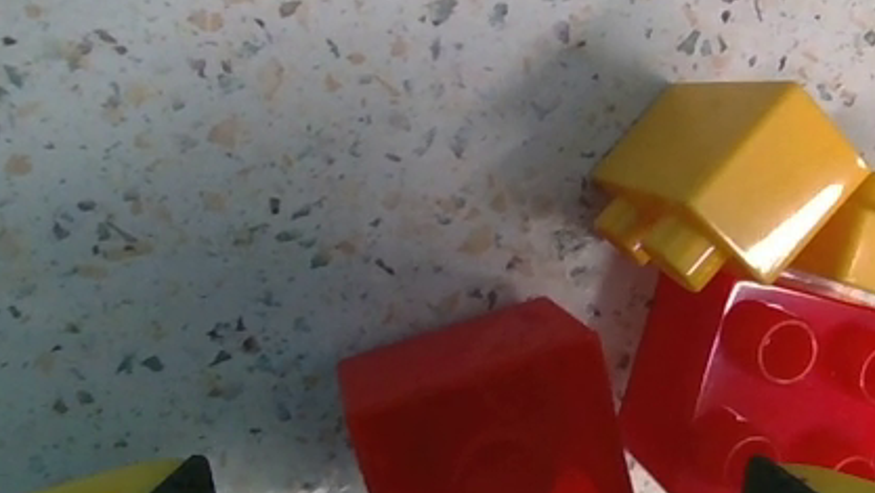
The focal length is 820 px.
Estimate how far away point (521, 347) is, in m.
0.10
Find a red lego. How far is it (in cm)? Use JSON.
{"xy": [479, 420], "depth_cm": 9.7}
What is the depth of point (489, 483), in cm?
9.8
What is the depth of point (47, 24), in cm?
10.3
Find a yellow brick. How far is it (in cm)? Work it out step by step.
Pixel: (731, 168)
Edges: (653, 258), (803, 91)
Size in pixels = √((803 − 653)² + (258 − 91)²) = 224 px
Real size ≈ 2.6 cm
Depth = focal length × real size ÷ size in pixels = 820 × 2.6 ÷ 224 = 9.5 cm
